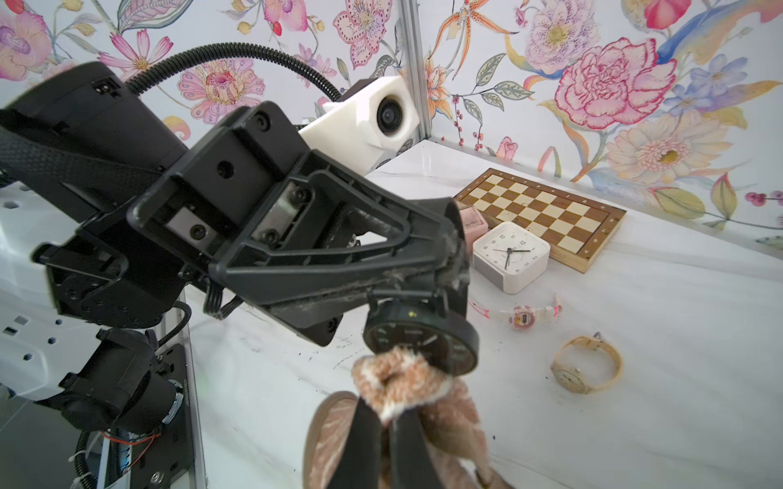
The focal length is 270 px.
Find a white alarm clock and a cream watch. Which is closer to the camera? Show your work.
White alarm clock: pixel (509, 252), depth ≈ 41.3 cm
Cream watch: pixel (569, 377), depth ≈ 30.5 cm
Compare the depths: 30.5 < 41.3
Closer to the camera: cream watch
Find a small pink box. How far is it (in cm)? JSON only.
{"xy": [474, 225], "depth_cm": 44.3}
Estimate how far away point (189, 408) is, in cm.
38.9
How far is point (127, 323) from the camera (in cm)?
16.9
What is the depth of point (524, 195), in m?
0.503
